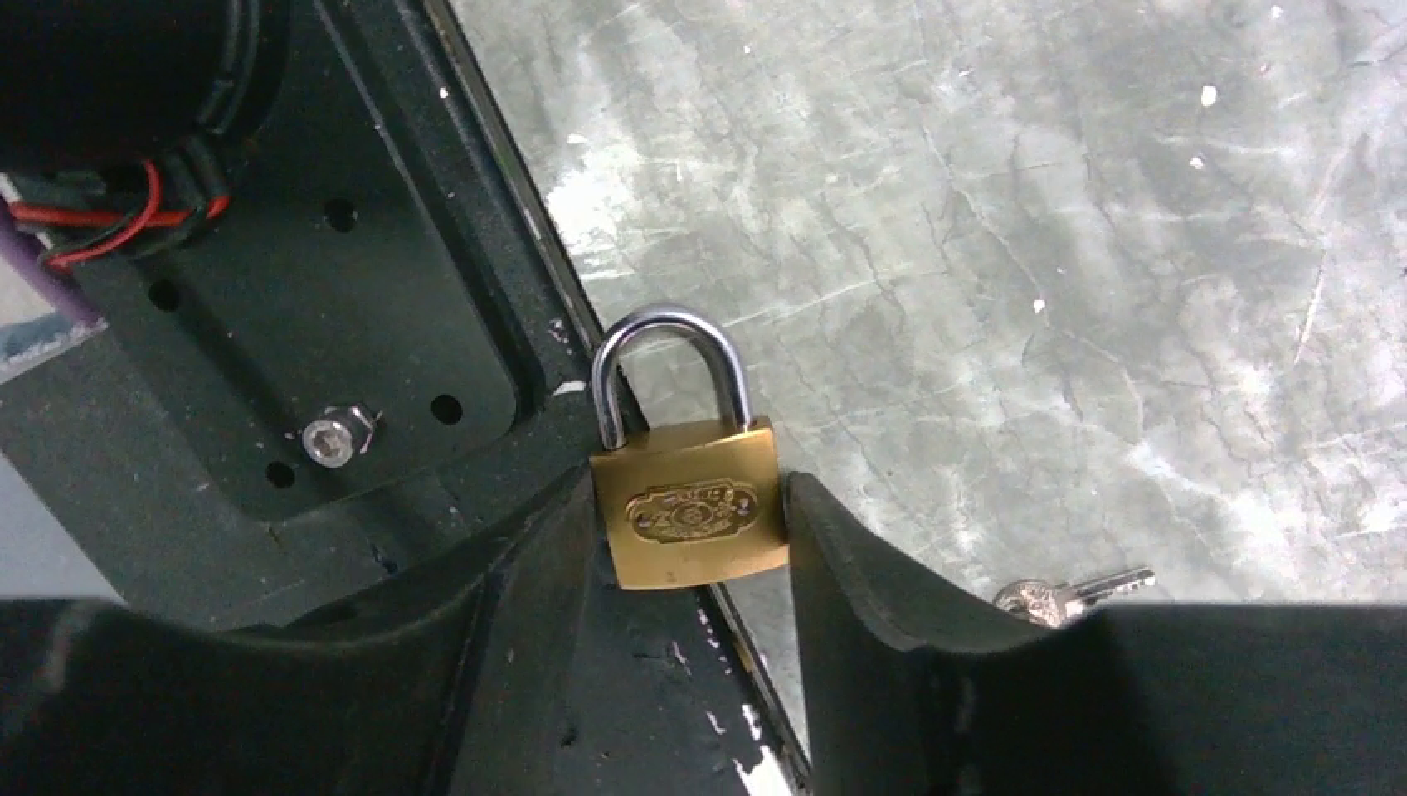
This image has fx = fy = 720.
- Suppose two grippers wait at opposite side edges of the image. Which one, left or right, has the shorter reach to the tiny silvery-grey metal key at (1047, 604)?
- right
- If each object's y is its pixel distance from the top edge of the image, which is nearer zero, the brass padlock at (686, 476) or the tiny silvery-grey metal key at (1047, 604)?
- the brass padlock
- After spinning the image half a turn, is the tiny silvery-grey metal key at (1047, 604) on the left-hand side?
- yes
